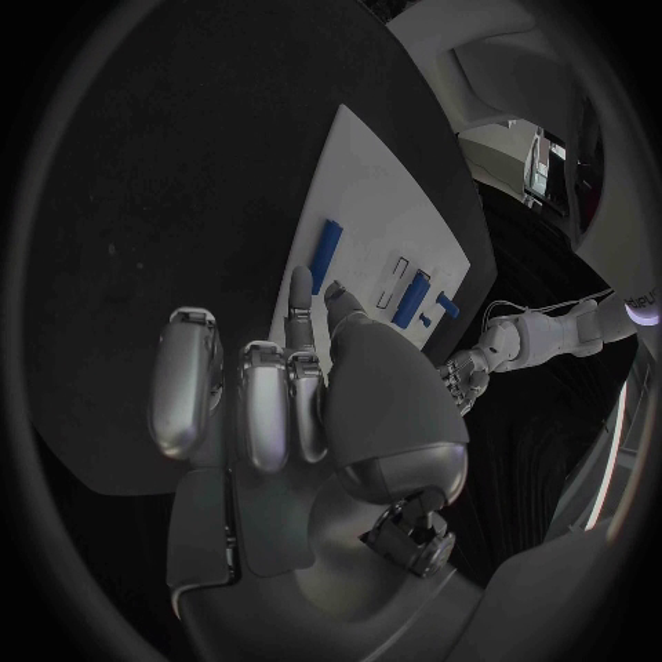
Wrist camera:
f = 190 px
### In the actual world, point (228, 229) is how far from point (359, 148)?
roughly 111 mm

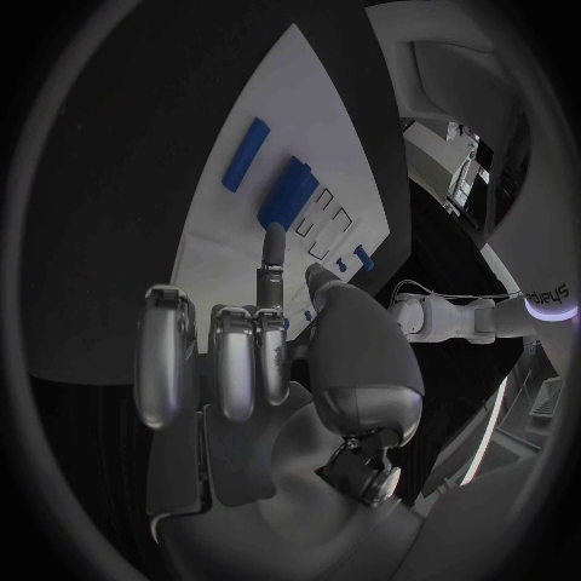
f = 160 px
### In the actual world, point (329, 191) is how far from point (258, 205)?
roughly 93 mm

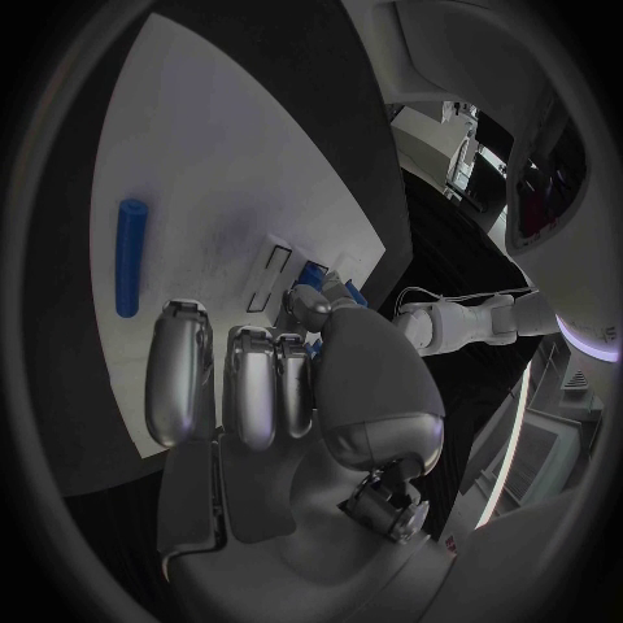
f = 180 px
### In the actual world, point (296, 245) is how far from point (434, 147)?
roughly 1460 mm

